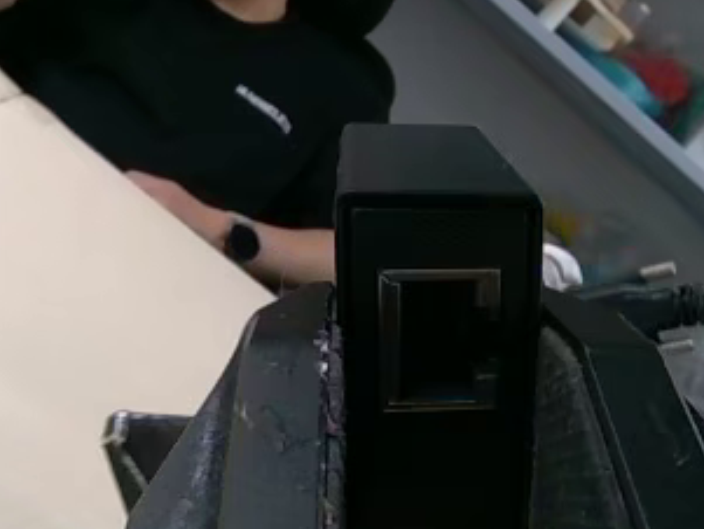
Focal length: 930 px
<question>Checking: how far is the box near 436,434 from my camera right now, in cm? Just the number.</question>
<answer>8.9</answer>
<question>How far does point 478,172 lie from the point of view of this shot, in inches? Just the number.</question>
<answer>3.6</answer>
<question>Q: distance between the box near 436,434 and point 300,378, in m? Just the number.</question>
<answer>0.020</answer>
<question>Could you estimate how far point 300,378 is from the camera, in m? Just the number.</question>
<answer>0.075</answer>
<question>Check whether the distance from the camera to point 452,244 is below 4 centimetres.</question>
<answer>No.</answer>
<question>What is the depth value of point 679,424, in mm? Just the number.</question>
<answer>71</answer>
